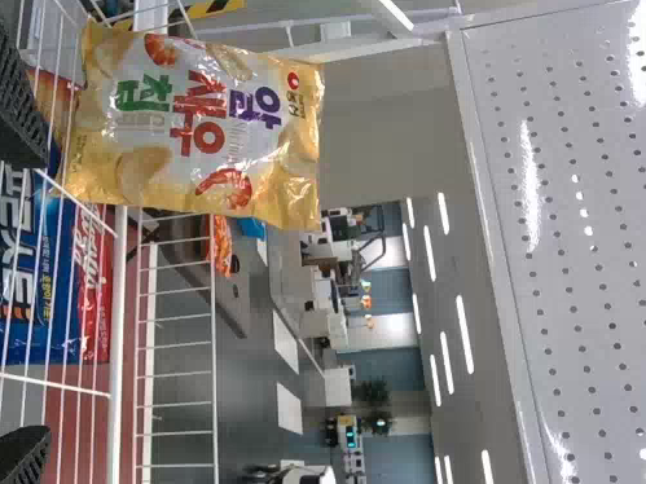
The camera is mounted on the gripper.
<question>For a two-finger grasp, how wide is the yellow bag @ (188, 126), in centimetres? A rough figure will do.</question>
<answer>22 cm, roughly.</answer>
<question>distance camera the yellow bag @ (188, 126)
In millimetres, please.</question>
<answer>The depth is 452 mm.</answer>
